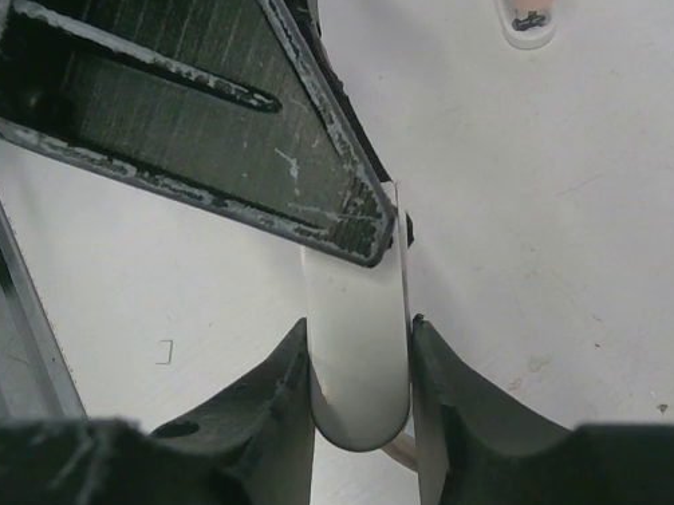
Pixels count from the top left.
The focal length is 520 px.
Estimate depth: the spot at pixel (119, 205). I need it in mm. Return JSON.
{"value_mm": 322}
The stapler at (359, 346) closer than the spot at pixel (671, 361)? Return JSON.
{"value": true}
